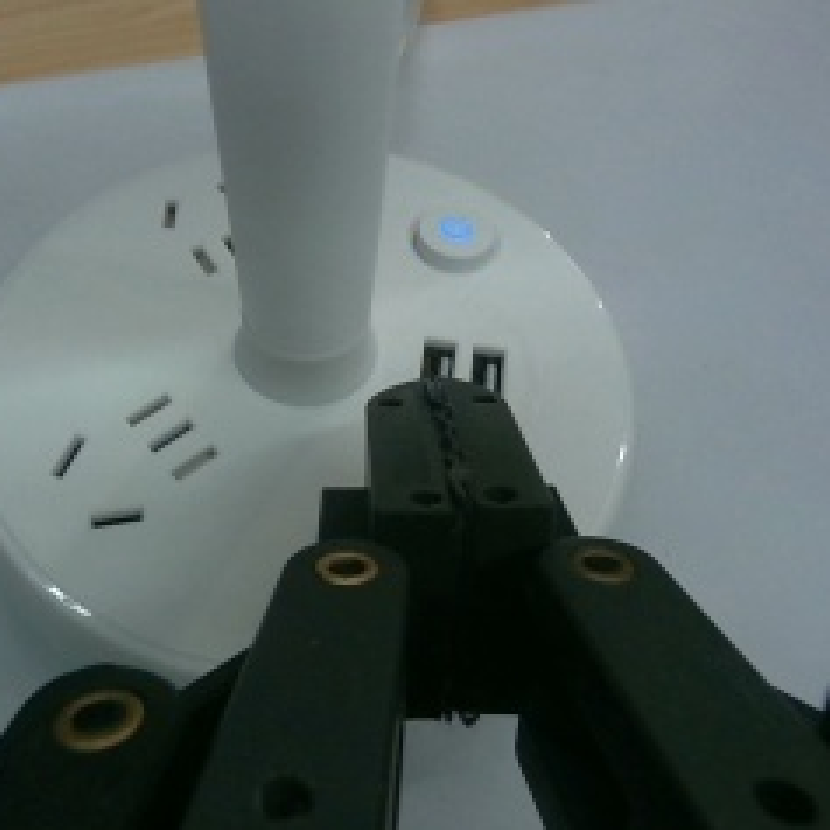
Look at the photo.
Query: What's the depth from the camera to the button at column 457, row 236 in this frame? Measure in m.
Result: 0.145 metres
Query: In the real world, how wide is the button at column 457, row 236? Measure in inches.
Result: 0.6 inches
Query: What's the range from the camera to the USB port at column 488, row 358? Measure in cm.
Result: 13.3 centimetres
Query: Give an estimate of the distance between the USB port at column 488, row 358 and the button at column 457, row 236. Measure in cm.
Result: 2.7 centimetres
